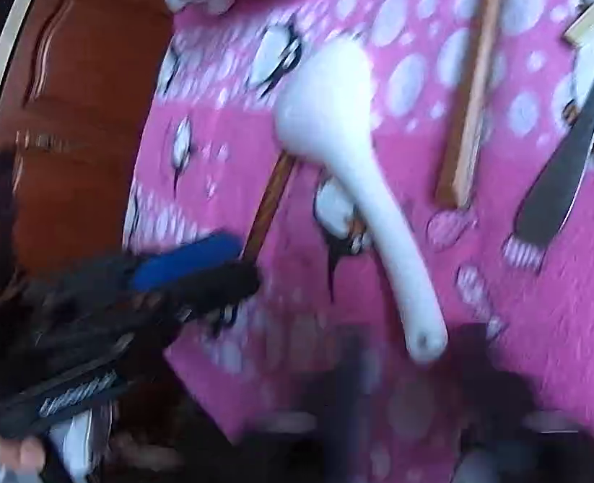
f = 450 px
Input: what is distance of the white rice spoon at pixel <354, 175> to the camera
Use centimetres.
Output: 16.2
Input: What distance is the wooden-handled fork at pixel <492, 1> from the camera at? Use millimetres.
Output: 124
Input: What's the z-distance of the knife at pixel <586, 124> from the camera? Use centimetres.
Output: 9.9
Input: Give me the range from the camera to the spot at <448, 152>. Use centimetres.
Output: 13.1
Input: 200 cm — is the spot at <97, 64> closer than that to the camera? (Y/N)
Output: Y
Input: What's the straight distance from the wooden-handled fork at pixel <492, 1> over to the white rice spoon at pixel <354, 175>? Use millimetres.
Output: 80
